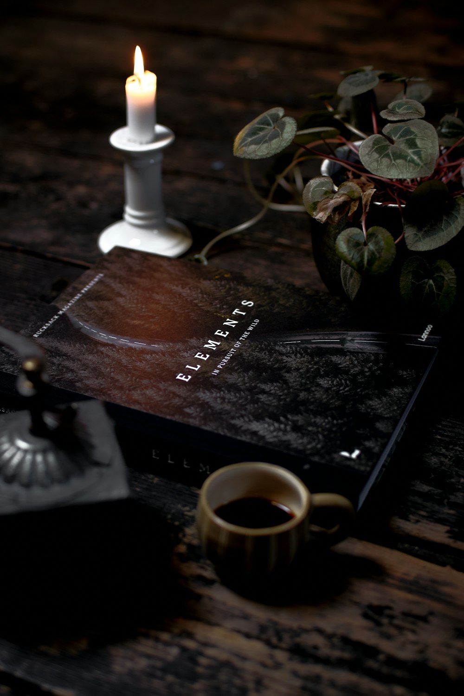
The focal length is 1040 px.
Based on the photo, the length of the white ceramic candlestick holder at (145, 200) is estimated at 4 in.
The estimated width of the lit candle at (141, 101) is 1 in.
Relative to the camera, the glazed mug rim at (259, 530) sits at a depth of 23 in.
